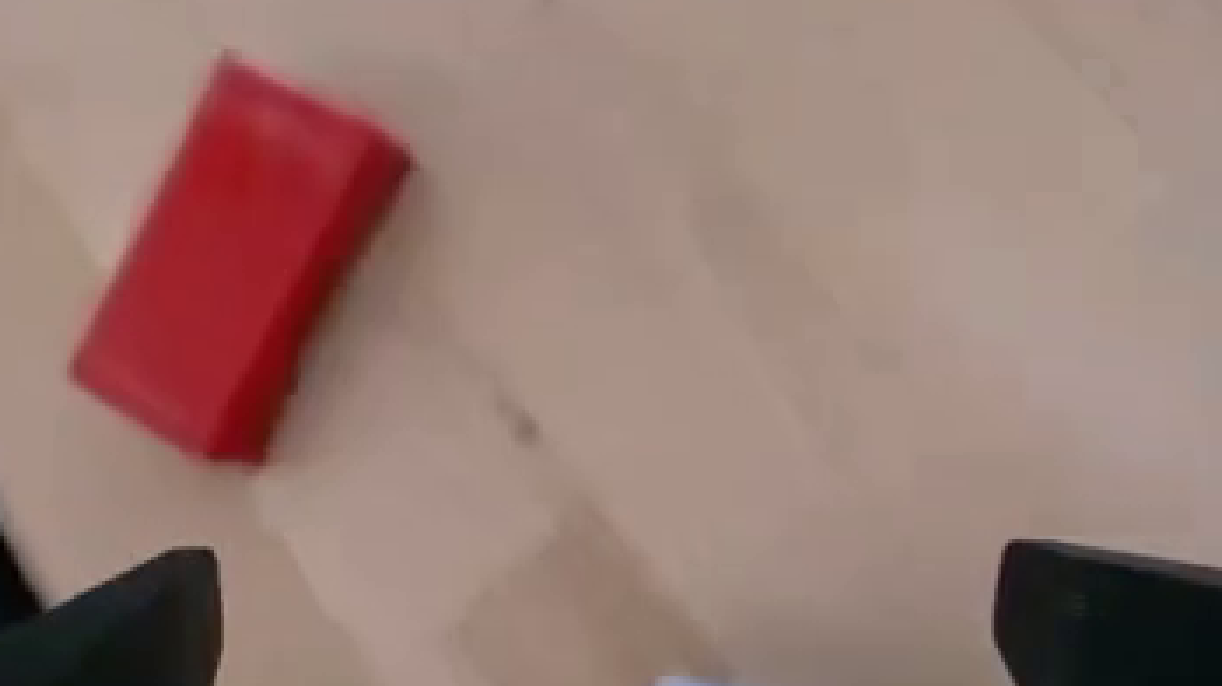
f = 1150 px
### Could you tell me the width of the red block seen at x=285, y=176?
3.4 cm

### how big is the red block seen at x=285, y=176 lengthwise
6.0 cm

### distance from camera to the red block seen at x=285, y=176?
18.8 cm

